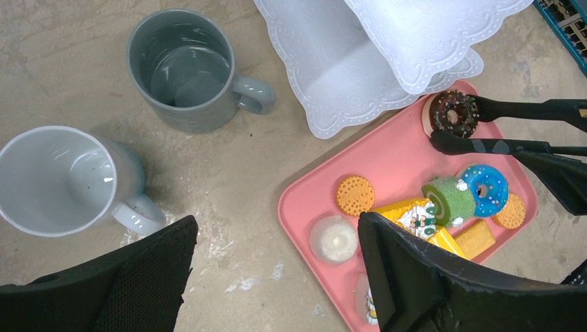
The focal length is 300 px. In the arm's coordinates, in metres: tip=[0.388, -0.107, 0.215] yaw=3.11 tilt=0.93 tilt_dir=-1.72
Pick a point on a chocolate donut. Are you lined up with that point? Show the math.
Chocolate donut: pixel (451, 110)
Where the gripper would land if lowered straight down: (263, 205)
Error right in the image ≈ 0.225 m
Error up in the image ≈ 0.115 m
Image right, in the arm's axes = (cos(yaw), sin(yaw)) = (cos(3.11), sin(3.11)) = (-1.000, 0.032)
Image up, in the arm's axes = (-sin(yaw), cos(yaw)) = (-0.032, -1.000)
Move = error right · image right + error up · image up = 0.225 · (-1.000, 0.032) + 0.115 · (-0.032, -1.000) = (-0.229, -0.108) m
New position = tip + move = (0.388, -0.107) + (-0.229, -0.108) = (0.159, -0.215) m
Distance to move = √((-0.229)² + (-0.108)²) = 0.253 m
Lined up (within 0.02 m)? 0.253 ≥ 0.02, so no
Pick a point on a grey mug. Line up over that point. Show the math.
Grey mug: pixel (190, 86)
Where the gripper would land if lowered straight down: (263, 205)
Error right in the image ≈ -0.083 m
Error up in the image ≈ 0.132 m
Image right, in the arm's axes = (cos(yaw), sin(yaw)) = (cos(3.11), sin(3.11)) = (-1.000, 0.032)
Image up, in the arm's axes = (-sin(yaw), cos(yaw)) = (-0.032, -1.000)
Move = error right · image right + error up · image up = -0.083 · (-1.000, 0.032) + 0.132 · (-0.032, -1.000) = (0.079, -0.135) m
New position = tip + move = (0.388, -0.107) + (0.079, -0.135) = (0.467, -0.242) m
Distance to move = √(0.079² + (-0.135)²) = 0.156 m
Lined up already (within 0.02 m)? 0.156 ≥ 0.02, so no
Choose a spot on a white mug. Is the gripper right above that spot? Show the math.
White mug: pixel (72, 176)
Where the gripper would land if lowered straight down: (263, 205)
Error right in the image ≈ -0.196 m
Error up in the image ≈ 0.030 m
Image right, in the arm's axes = (cos(yaw), sin(yaw)) = (cos(3.11), sin(3.11)) = (-1.000, 0.032)
Image up, in the arm's axes = (-sin(yaw), cos(yaw)) = (-0.032, -1.000)
Move = error right · image right + error up · image up = -0.196 · (-1.000, 0.032) + 0.030 · (-0.032, -1.000) = (0.195, -0.036) m
New position = tip + move = (0.388, -0.107) + (0.195, -0.036) = (0.583, -0.143) m
Distance to move = √(0.195² + (-0.036)²) = 0.198 m
Lined up (within 0.02 m)? 0.198 ≥ 0.02, so no
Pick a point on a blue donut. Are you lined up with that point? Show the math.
Blue donut: pixel (484, 179)
Where the gripper would land if lowered straight down: (263, 205)
Error right in the image ≈ 0.269 m
Error up in the image ≈ 0.032 m
Image right, in the arm's axes = (cos(yaw), sin(yaw)) = (cos(3.11), sin(3.11)) = (-1.000, 0.032)
Image up, in the arm's axes = (-sin(yaw), cos(yaw)) = (-0.032, -1.000)
Move = error right · image right + error up · image up = 0.269 · (-1.000, 0.032) + 0.032 · (-0.032, -1.000) = (-0.270, -0.023) m
New position = tip + move = (0.388, -0.107) + (-0.270, -0.023) = (0.118, -0.130) m
Distance to move = √((-0.270)² + (-0.023)²) = 0.271 m
Lined up (within 0.02 m)? 0.271 ≥ 0.02, so no
